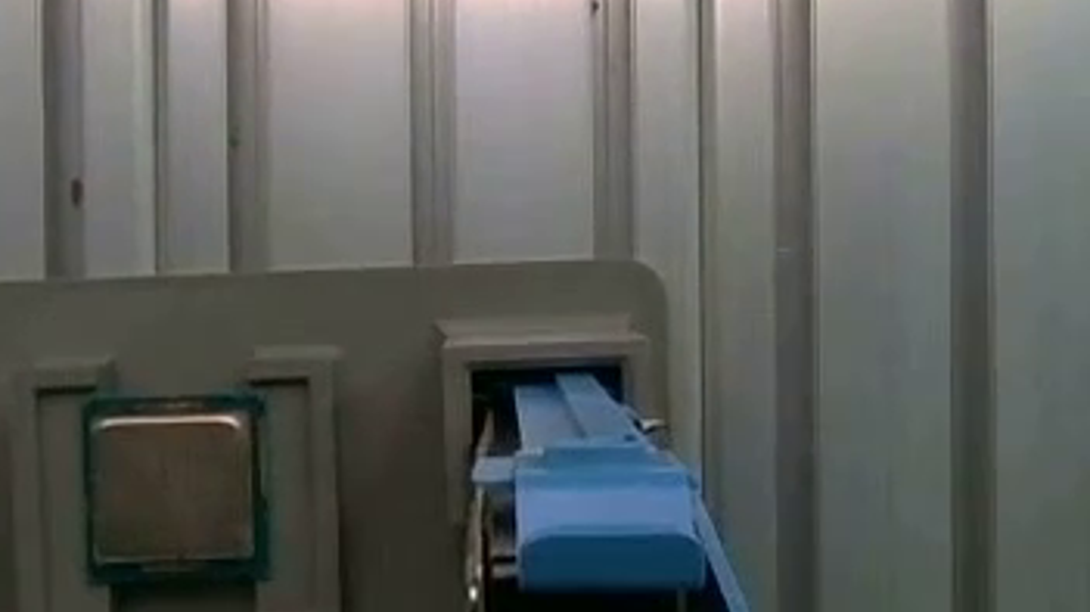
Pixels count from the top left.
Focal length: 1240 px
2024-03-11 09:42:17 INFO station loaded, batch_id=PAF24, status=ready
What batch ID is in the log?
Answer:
PAF24
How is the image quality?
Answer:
The image is dim and a bit blurry.
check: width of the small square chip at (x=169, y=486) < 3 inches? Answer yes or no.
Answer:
yes
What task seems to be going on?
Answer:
handling a computer part
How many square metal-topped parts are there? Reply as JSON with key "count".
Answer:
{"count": 1}
